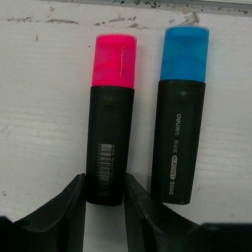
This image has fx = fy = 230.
[request] For a two-finger grasp, how wide is the blue cap at 184,53? Report lengths in mm.
[reply] 25 millimeters
[request] How far is the pink cap at 115,60 to the blue cap at 184,53? Report lengths in mm.
[reply] 40 millimeters
